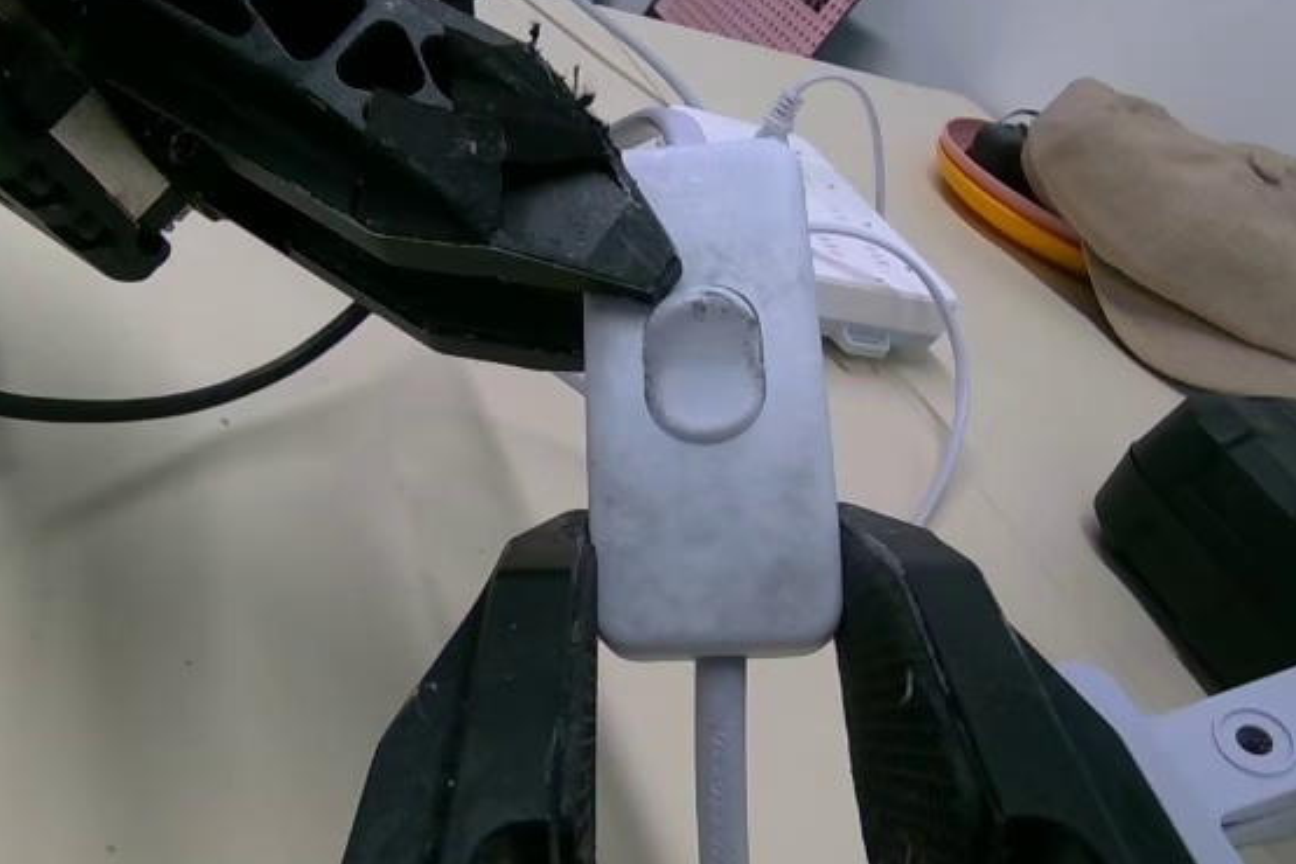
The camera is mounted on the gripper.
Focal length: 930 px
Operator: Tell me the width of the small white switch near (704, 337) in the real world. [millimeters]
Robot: 12 millimetres
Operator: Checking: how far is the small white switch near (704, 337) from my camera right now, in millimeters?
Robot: 93 millimetres
